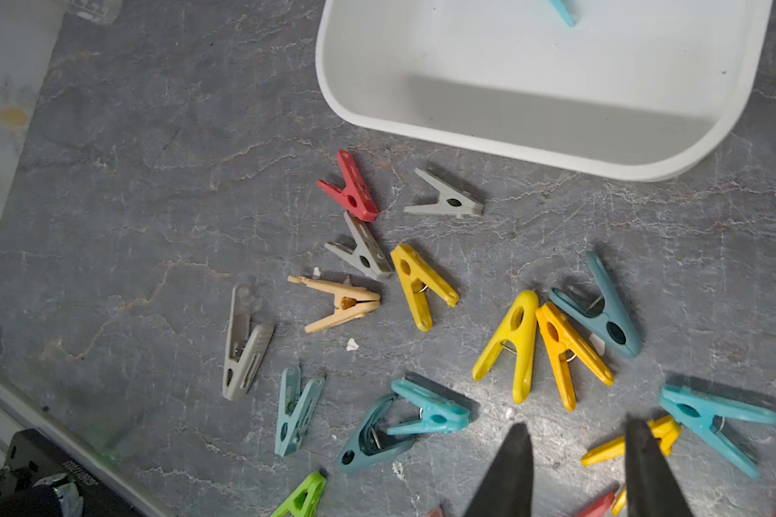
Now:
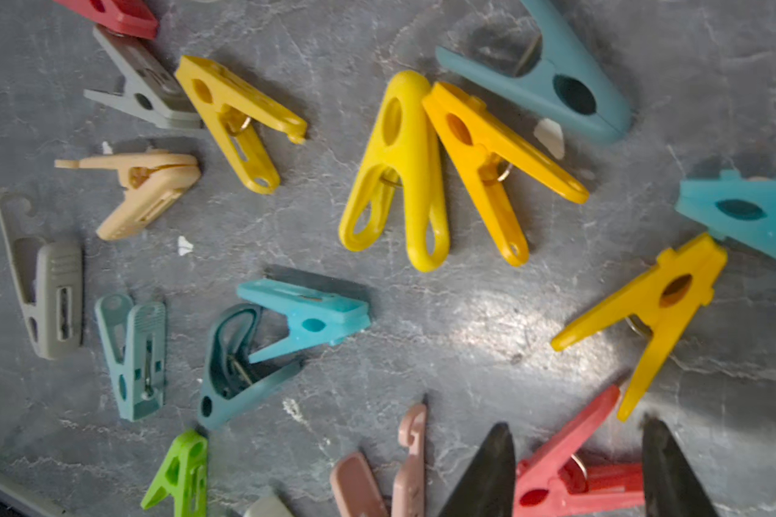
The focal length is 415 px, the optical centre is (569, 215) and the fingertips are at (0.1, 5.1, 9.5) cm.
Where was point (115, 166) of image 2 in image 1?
[334, 292]
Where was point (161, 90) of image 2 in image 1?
[376, 257]
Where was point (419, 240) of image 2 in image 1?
[519, 386]
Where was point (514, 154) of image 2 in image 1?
[579, 351]
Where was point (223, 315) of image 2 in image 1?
[379, 398]
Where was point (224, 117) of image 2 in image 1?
[413, 283]
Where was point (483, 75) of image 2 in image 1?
[572, 310]
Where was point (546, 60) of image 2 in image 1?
[604, 313]
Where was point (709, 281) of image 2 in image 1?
[670, 443]
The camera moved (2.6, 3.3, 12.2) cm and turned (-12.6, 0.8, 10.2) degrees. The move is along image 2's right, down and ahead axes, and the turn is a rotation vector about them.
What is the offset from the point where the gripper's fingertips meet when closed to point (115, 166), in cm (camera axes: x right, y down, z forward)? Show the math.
Same point in image 1: (334, 292)
Lens distortion: small
Corrected for the turn = (334, 292) rotated by (12.6, -0.8, -10.2) degrees = (342, 241)
Disparity in x = 342 - 115 = 227 px
Pixels from centre = 342 - 569 = -227 px
Depth = (focal length × move right - pixels from centre × move ahead) / disparity = (415 × 2.6 - (-227) × 12.2) / 227 = (1079 - (-2769.4)) / 227 = 3848.4 / 227 = 17.0 cm
Right of the camera ≈ -18.7 cm
Down from the camera ≈ -1.8 cm
Offset = (right, down, depth) - fingertips = (-18.7, -1.8, 17.0) - (0.1, 5.1, 9.5) = (-18.8, -6.9, 7.5) cm
Is that point where the fingertips would close? no
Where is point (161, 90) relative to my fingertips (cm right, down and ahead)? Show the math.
Same point in image 1: (376, 257)
Lens distortion: small
Corrected for the turn = (376, 257) rotated by (12.6, -0.8, -10.2) degrees = (373, 200)
Disparity in x = 373 - 161 = 212 px
Pixels from centre = 373 - 569 = -196 px
Depth = (focal length × move right - pixels from centre × move ahead) / disparity = (415 × 2.6 - (-196) × 12.2) / 212 = (1079 - (-2391.2)) / 212 = 3470.2 / 212 = 16.4 cm
Right of the camera ≈ -16.2 cm
Down from the camera ≈ -4.6 cm
Offset = (right, down, depth) - fingertips = (-16.2, -4.6, 16.4) - (0.1, 5.1, 9.5) = (-16.3, -9.7, 6.9) cm
Is that point where the fingertips would close? no
